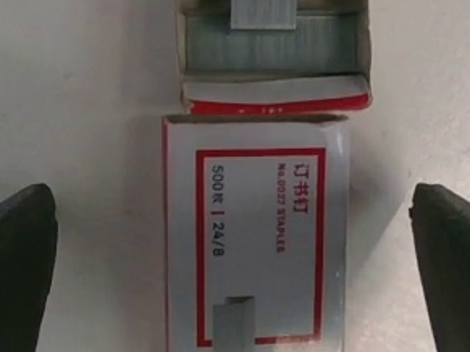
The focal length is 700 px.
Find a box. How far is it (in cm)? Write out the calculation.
Location: (259, 173)
Endpoints: (167, 275), (344, 275)
Apparent size = 344 - 167 = 177 px
Real size ≈ 3.8 cm
Depth = focal length × real size / apparent size = 700 × 3.8 / 177 = 15.0 cm
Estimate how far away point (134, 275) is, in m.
0.156
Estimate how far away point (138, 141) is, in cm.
15.3
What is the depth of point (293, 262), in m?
0.147
